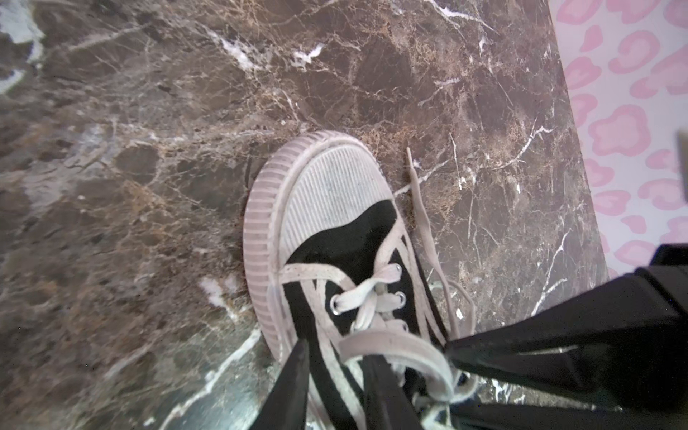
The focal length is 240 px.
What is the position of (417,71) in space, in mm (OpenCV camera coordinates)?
(78, -126, 225)

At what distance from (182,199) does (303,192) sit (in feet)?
0.20

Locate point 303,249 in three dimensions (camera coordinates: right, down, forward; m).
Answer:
(-0.014, 0.015, 0.113)

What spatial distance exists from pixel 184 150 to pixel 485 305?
292 mm

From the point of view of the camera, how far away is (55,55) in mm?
102

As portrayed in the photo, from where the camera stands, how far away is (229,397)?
12.4 cm

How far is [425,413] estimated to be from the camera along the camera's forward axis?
106 mm

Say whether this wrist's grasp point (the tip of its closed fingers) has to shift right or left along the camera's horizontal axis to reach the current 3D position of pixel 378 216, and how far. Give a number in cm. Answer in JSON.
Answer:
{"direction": "right", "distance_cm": 2.6}

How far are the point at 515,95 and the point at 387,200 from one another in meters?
0.33

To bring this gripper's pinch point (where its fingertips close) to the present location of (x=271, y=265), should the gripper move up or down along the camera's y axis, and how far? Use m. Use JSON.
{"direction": "up", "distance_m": 0.030}

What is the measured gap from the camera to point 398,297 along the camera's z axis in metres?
0.13

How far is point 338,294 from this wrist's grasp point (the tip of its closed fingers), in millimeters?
30

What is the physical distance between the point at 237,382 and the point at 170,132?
0.12 meters

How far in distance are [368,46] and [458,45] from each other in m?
0.14

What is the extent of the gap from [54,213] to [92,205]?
0.47 inches

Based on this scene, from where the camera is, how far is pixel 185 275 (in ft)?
0.39

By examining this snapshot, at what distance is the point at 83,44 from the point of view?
10.7cm

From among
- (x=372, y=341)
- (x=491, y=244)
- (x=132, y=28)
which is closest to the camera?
(x=372, y=341)

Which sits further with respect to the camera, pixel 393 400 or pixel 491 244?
pixel 491 244

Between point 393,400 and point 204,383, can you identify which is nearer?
point 393,400

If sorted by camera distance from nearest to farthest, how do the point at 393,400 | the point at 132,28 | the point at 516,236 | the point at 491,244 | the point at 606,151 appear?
the point at 393,400, the point at 132,28, the point at 491,244, the point at 516,236, the point at 606,151

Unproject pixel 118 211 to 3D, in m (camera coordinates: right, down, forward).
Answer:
(-0.097, -0.001, 0.108)

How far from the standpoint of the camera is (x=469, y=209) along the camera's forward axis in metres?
0.25

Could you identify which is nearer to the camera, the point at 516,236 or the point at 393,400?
the point at 393,400

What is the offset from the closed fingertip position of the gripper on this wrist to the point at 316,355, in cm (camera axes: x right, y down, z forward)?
(-0.7, 0.7, 1.3)

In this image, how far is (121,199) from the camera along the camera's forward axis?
0.357ft

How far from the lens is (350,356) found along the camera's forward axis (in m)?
0.10
